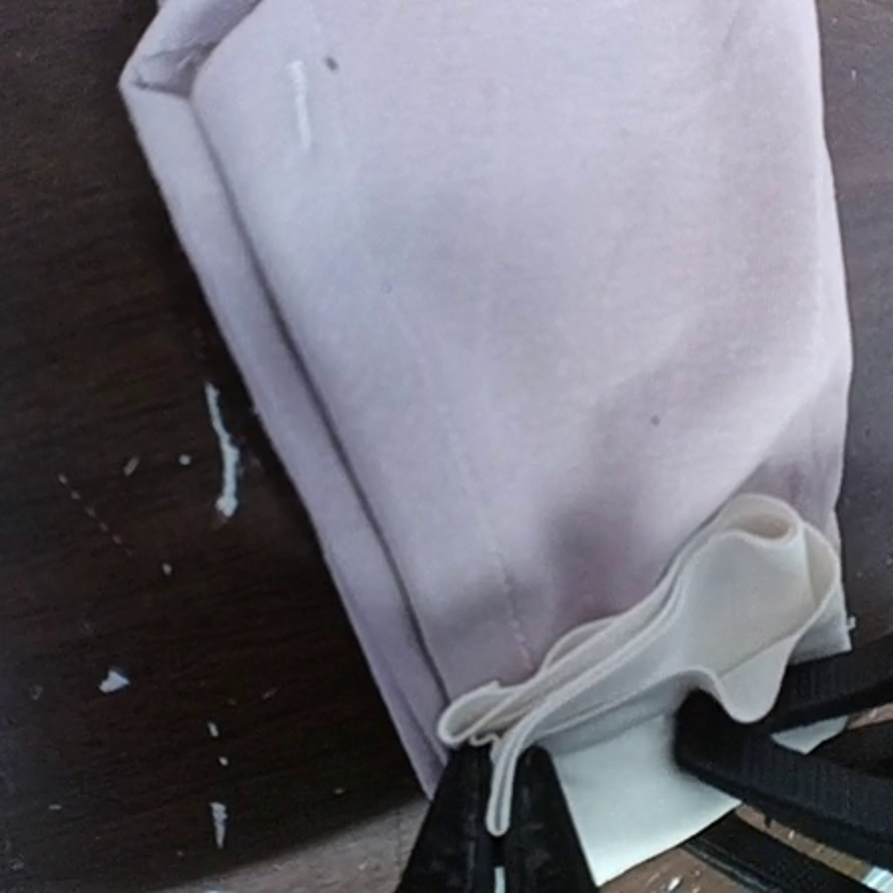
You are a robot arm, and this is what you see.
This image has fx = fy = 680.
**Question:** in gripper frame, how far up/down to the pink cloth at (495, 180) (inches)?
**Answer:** 3.2 inches up

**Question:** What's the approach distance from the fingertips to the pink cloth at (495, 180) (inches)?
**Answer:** 0.7 inches

